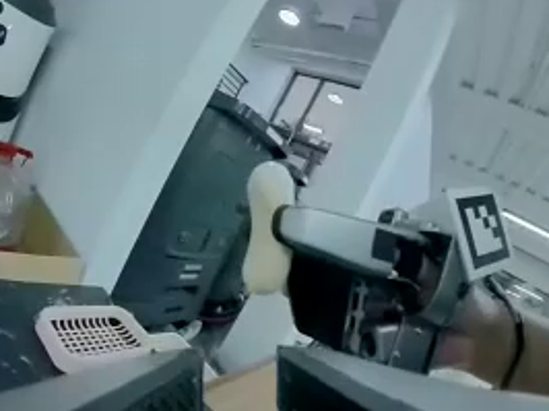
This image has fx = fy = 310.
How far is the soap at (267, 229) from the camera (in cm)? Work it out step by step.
Actual size ~ 8.8 cm
Edge pixels: (264, 295), (272, 161)
Apparent size = sqrt((272 - 264)**2 + (295 - 161)**2) = 134 px
Distance from the camera = focal length * actual size / apparent size = 310 * 8.8 / 134 = 20.4 cm
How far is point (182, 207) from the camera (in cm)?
100.2
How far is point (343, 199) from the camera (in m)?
1.254
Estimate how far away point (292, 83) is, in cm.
641.9
